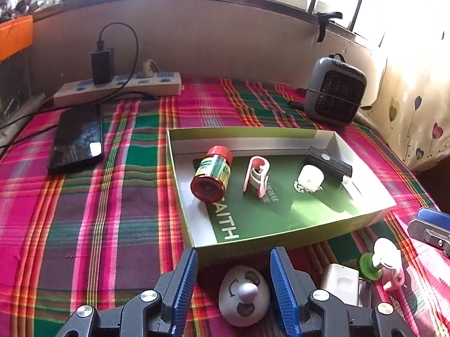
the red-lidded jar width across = 0.029 m
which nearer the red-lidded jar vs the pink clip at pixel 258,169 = the red-lidded jar
